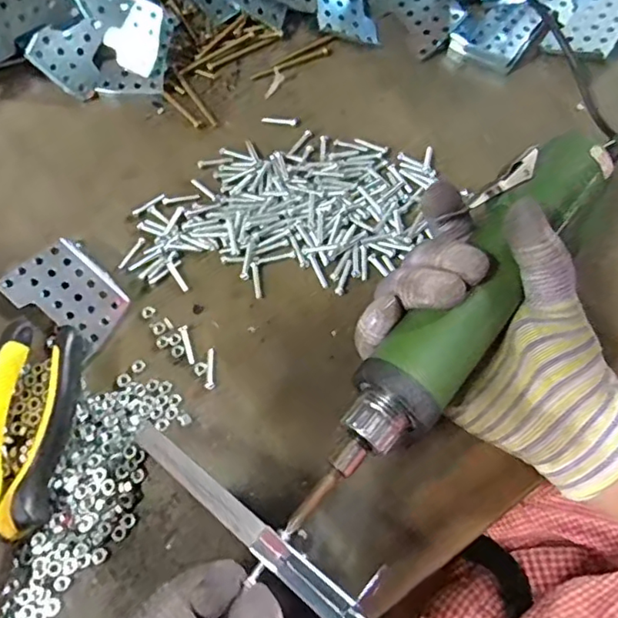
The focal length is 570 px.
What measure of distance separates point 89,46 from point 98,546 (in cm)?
30.5

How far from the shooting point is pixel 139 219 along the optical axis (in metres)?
0.353

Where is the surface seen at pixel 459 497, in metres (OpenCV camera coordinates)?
(0.080, 0.100, 0.307)

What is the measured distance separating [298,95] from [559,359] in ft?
0.783

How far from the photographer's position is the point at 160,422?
313 mm

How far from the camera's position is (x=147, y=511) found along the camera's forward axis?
302 millimetres

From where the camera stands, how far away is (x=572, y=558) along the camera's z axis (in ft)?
1.222

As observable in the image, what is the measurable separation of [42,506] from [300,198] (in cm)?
21.9

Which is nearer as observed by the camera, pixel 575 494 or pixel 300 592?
pixel 300 592

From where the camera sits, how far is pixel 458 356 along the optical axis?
0.875ft

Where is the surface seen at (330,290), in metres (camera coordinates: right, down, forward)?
(0.013, -0.012, 0.341)

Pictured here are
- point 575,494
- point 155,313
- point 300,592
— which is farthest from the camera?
point 155,313

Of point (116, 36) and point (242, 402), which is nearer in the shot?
point (242, 402)

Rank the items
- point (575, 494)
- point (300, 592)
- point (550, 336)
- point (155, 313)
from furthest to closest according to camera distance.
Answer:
1. point (155, 313)
2. point (575, 494)
3. point (550, 336)
4. point (300, 592)

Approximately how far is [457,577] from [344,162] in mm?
273

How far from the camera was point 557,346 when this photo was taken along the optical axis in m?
0.267

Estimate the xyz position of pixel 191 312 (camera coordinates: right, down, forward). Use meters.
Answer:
(-0.069, 0.002, 0.334)

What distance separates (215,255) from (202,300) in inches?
1.15

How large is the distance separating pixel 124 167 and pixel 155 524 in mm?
217

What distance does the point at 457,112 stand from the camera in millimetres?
394

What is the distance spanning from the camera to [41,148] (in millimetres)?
368

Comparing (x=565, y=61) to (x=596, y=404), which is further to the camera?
(x=565, y=61)

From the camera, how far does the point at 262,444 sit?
31.0cm
